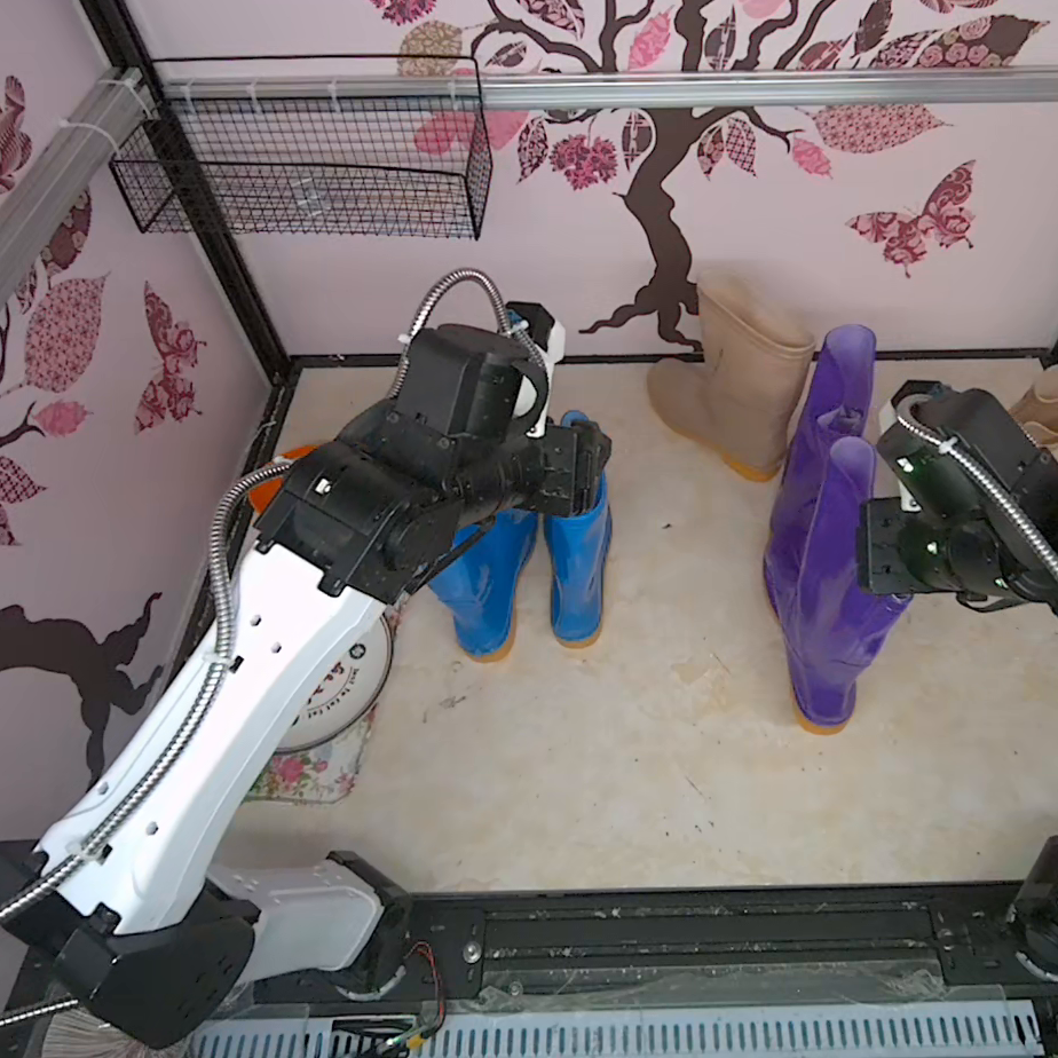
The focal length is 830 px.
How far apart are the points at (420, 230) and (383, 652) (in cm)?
46.2
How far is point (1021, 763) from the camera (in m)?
0.862
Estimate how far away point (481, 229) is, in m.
0.906
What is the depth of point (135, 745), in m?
0.397
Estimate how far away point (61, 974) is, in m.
0.357
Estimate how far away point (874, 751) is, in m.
0.876
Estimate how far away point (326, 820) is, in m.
0.816
